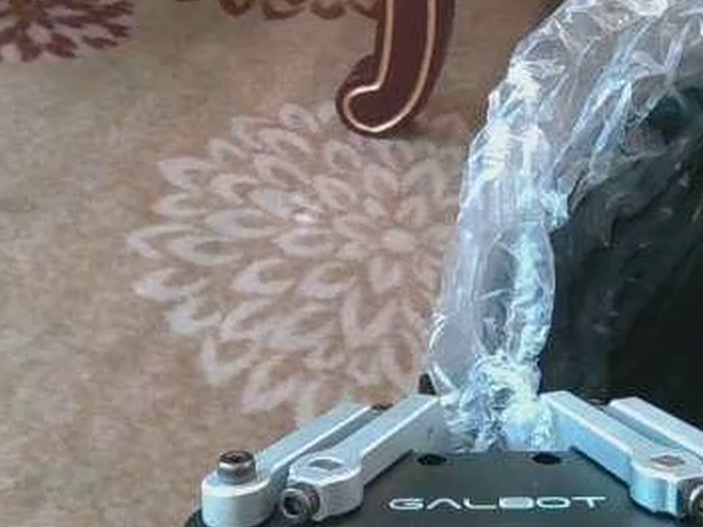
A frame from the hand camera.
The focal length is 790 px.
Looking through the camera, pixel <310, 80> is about 88.9cm away.
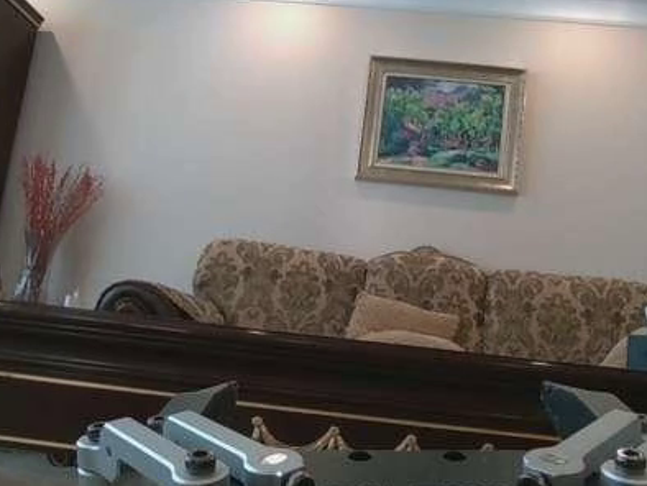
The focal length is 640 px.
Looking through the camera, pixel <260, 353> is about 93.1cm away.
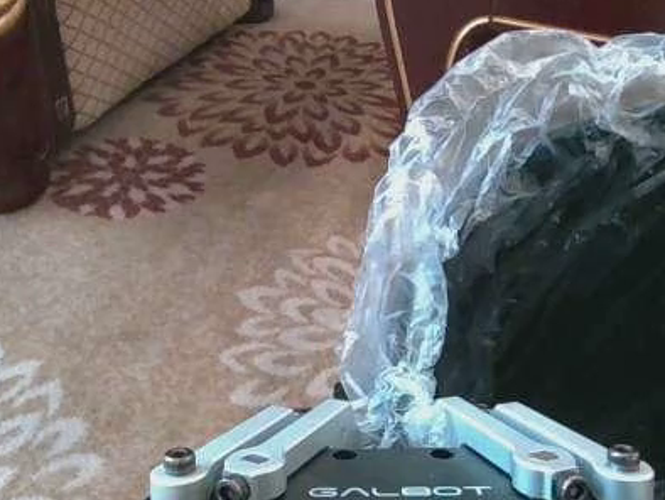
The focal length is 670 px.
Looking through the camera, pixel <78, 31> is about 88.8cm away.
